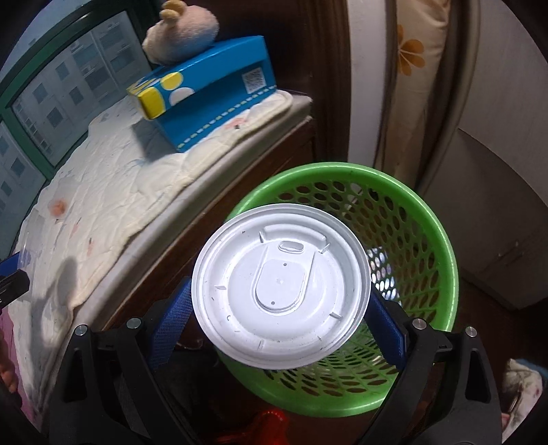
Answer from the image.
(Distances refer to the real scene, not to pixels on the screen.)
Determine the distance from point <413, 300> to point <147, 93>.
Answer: About 38.3 centimeters
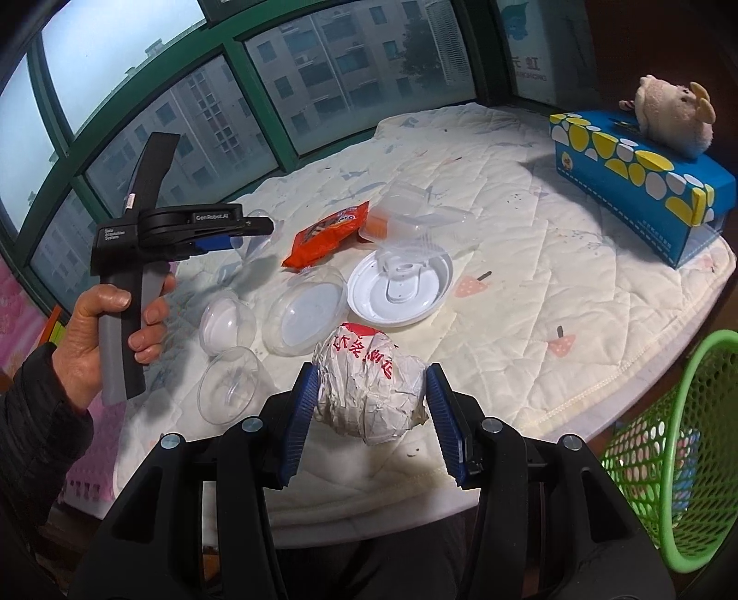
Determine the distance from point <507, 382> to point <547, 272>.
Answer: About 11.0 centimeters
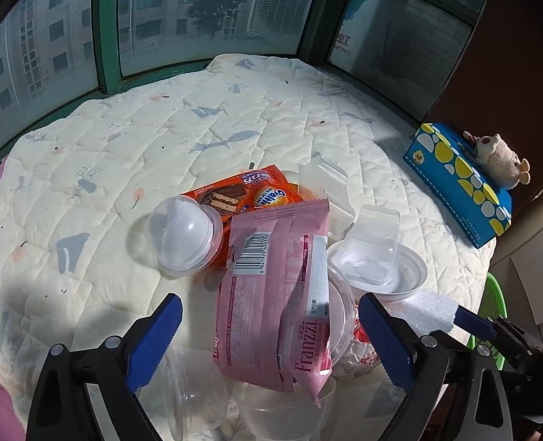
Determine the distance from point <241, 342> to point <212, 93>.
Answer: About 41.0 centimeters
